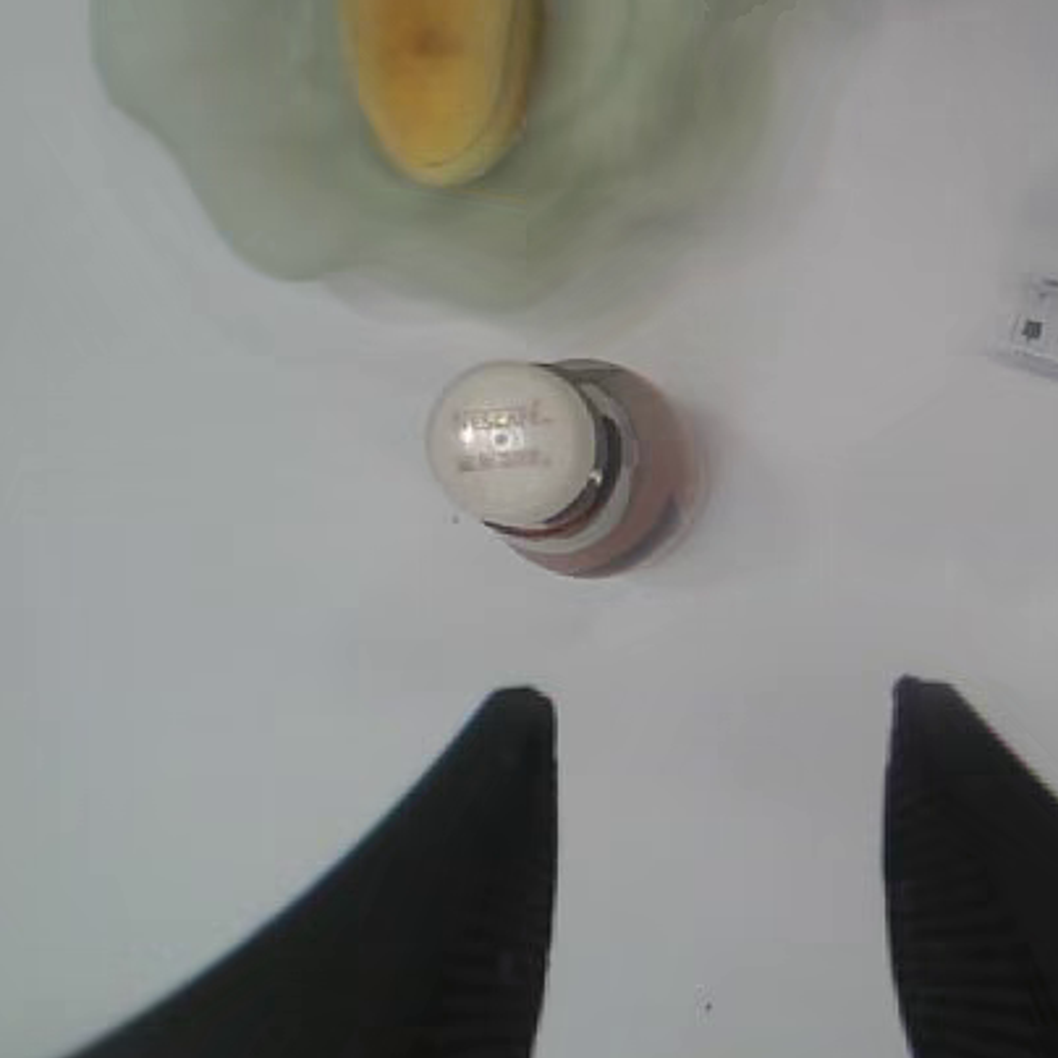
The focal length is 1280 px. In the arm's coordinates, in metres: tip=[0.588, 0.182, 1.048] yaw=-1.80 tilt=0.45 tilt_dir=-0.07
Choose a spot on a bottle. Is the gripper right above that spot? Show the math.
Bottle: pixel (569, 454)
Going straight down, the gripper lands at: (774, 612)
Gap right in the picture ≈ -0.037 m
Gap up in the picture ≈ 0.039 m
Picture right, in the arm's axes = (cos(yaw), sin(yaw)) = (cos(-1.80), sin(-1.80)) = (-0.227, -0.974)
Picture up, in the arm's axes = (-sin(yaw), cos(yaw)) = (0.974, -0.227)
Move = gap right · picture right + gap up · picture up = -0.037 · (-0.227, -0.974) + 0.039 · (0.974, -0.227) = (0.046, 0.027) m
Goal = tip + move = (0.588, 0.182) + (0.046, 0.027) = (0.634, 0.209) m
Distance to move = √(0.046² + 0.027²) = 0.053 m
Lined up (within 0.02 m)? 0.053 ≥ 0.02, so no
